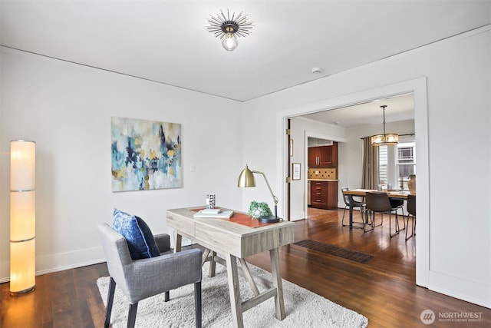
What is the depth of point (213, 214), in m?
2.348
